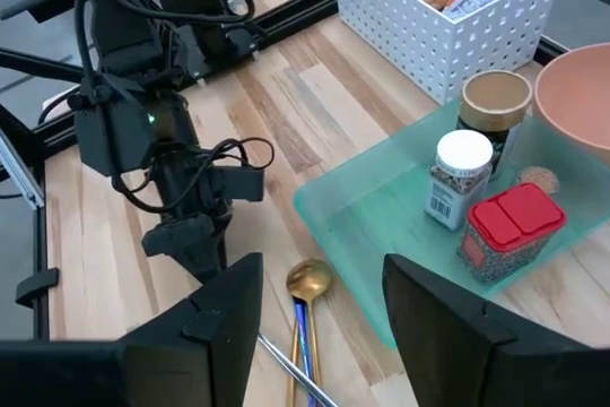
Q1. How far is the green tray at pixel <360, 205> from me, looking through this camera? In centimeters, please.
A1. ~44.3 cm

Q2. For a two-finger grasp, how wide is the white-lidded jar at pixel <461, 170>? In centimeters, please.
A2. ~4.9 cm

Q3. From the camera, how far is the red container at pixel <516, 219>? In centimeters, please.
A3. ~30.3 cm

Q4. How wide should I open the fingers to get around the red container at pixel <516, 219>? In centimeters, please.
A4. ~9.2 cm

